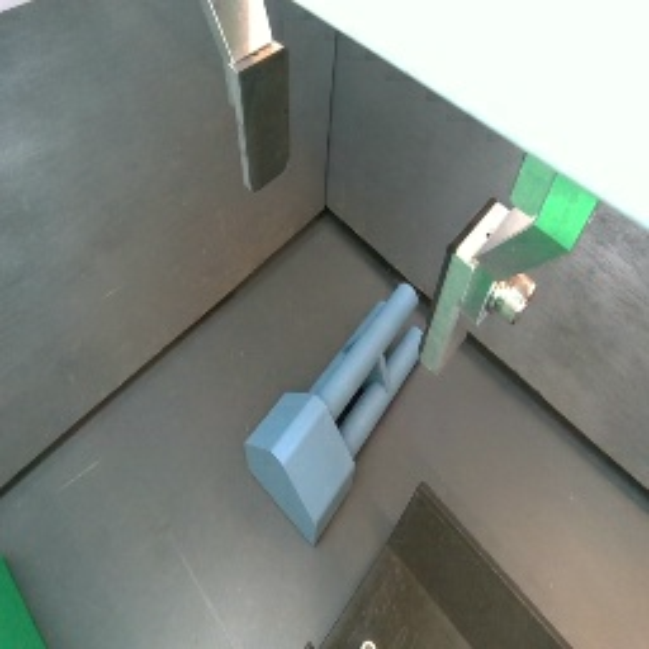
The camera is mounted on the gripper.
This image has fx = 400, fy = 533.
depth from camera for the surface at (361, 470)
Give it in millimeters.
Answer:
Looks like 291 millimeters.
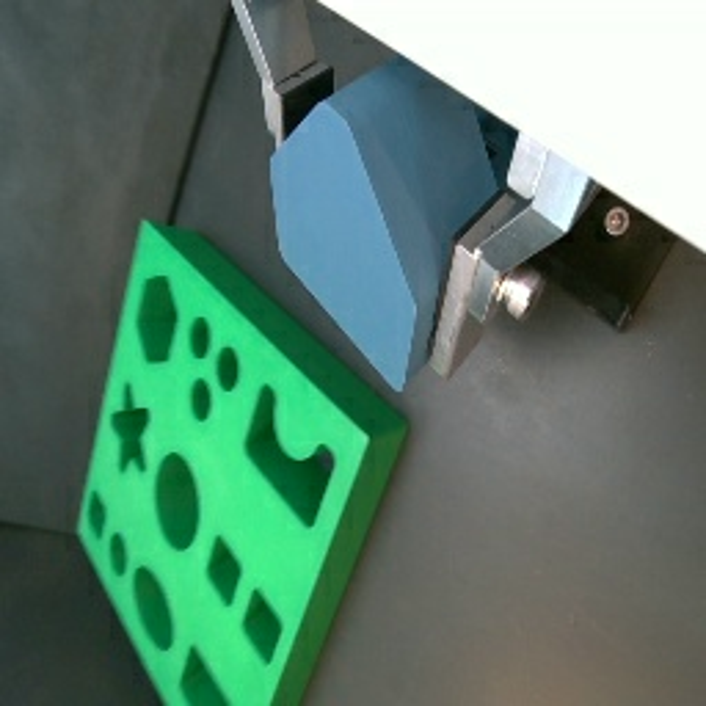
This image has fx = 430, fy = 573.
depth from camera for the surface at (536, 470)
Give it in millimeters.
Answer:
Looks like 223 millimeters.
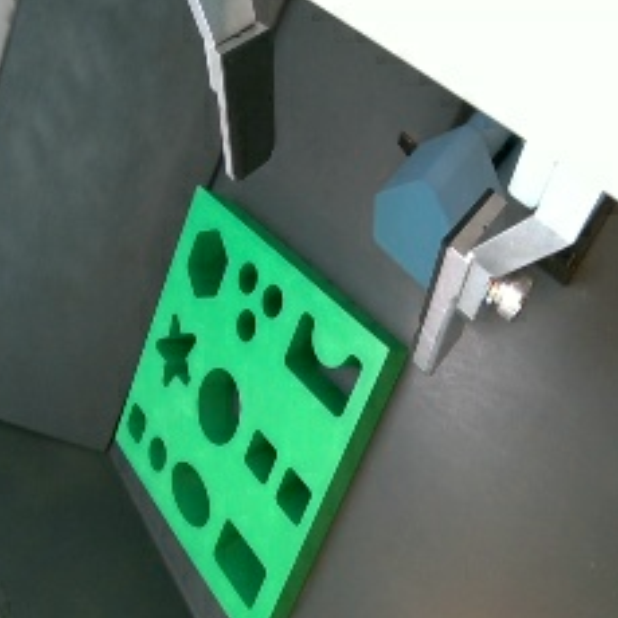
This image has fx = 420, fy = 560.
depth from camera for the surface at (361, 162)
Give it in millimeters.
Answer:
Looks like 379 millimeters.
